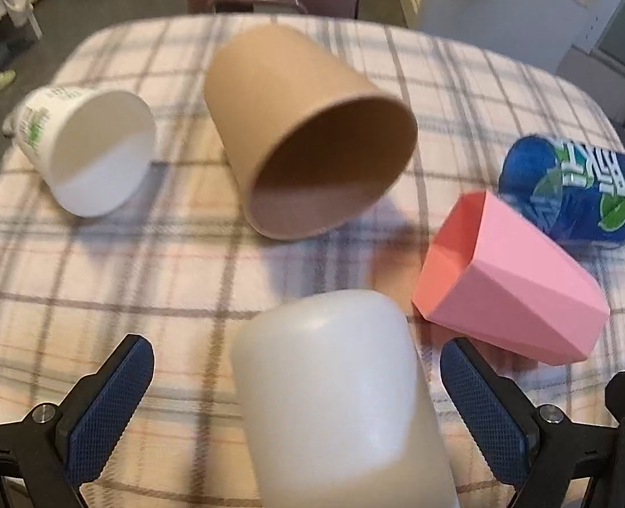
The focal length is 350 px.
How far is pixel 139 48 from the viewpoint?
24.3 centimetres

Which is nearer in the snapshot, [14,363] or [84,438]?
[84,438]

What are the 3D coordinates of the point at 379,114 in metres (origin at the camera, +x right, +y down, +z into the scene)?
(0.033, -0.066, 0.157)

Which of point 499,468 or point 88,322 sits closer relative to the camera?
point 499,468

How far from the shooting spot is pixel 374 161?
0.599 ft

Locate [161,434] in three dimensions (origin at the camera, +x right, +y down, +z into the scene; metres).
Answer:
(-0.070, 0.086, 0.140)

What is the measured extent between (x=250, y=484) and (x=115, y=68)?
311 mm

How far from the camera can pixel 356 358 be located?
0.104m

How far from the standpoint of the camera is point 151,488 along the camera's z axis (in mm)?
128

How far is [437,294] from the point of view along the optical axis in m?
0.165

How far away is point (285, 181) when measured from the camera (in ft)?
0.639

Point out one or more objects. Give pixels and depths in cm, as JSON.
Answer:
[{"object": "white printed cup", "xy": [91, 151], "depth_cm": 15.2}, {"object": "checked table", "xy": [108, 283], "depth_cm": 16.6}, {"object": "brown paper cup", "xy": [309, 134], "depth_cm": 20.1}, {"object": "plain white cup", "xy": [343, 426], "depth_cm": 9.5}, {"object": "blue drink can", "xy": [578, 191], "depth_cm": 14.4}, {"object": "pink faceted cup", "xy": [509, 294], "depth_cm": 12.6}]

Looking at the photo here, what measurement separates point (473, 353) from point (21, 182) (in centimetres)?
28.0

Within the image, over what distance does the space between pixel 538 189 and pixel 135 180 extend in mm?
237

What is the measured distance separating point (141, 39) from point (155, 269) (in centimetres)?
22.9

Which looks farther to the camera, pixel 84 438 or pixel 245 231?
pixel 245 231

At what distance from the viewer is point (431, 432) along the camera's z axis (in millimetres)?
103

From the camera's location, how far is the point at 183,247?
0.588 feet
